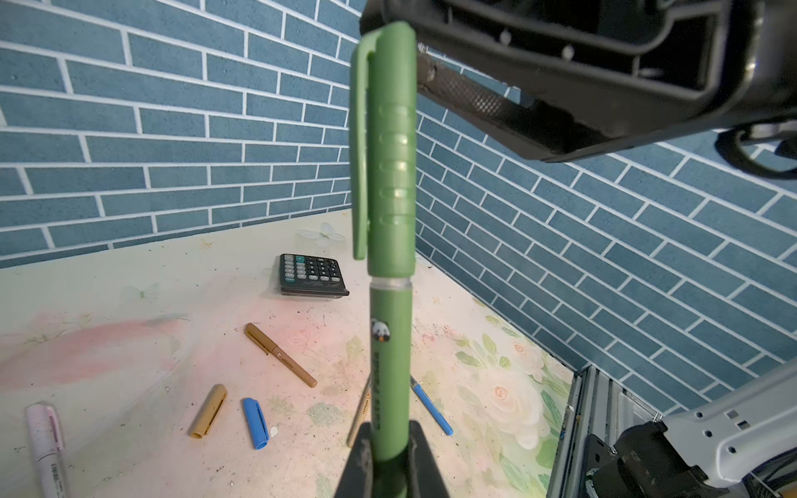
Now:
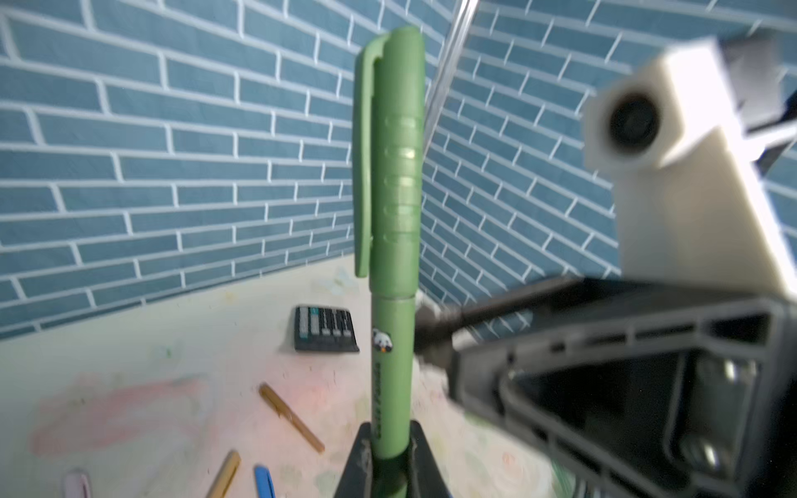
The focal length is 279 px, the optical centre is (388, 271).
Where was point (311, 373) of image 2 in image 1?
[300, 315]
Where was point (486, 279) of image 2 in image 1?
[475, 230]
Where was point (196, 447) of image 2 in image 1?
[177, 382]
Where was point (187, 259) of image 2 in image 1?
[158, 200]
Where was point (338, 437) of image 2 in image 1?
[330, 373]
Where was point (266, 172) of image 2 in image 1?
[241, 104]
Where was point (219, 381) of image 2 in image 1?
[200, 321]
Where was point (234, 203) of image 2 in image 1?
[207, 138]
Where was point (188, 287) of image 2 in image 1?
[161, 234]
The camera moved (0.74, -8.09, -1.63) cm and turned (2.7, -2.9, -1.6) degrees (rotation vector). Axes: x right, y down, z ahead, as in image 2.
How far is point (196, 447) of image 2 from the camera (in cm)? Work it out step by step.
Match in image 1: (177, 382)
Lens distortion: small, but non-square pixels can throw off triangulation
Depth ≈ 37.3 cm
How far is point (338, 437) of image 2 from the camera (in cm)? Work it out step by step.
Match in image 1: (330, 373)
Lens distortion: small, but non-square pixels can throw off triangulation
Depth ≈ 44.0 cm
